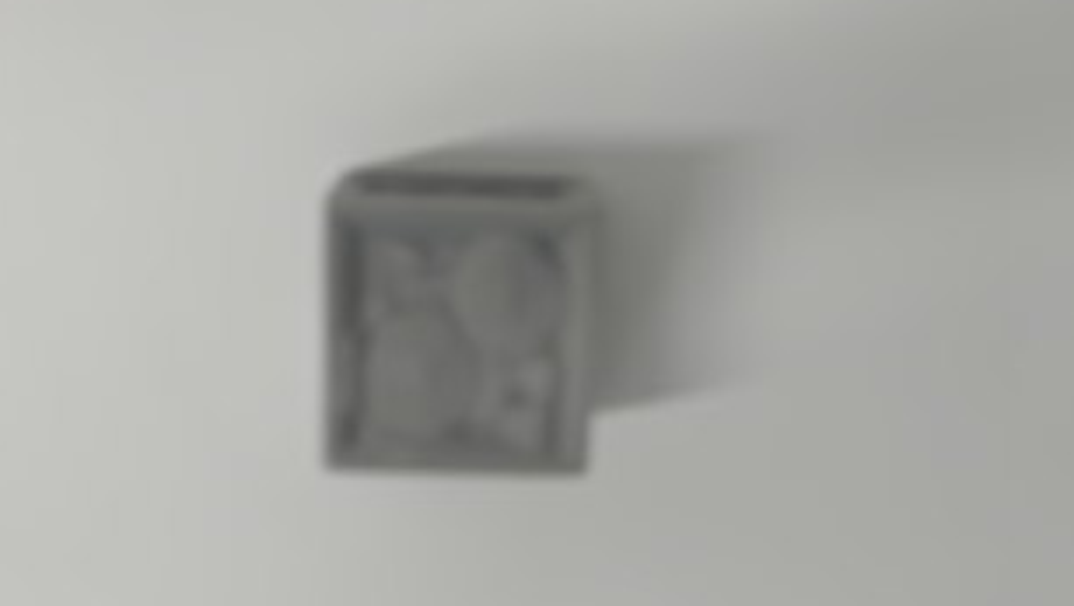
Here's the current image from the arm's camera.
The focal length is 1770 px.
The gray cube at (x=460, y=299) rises 0.05 m from the tabletop.
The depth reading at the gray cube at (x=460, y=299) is 0.35 m.
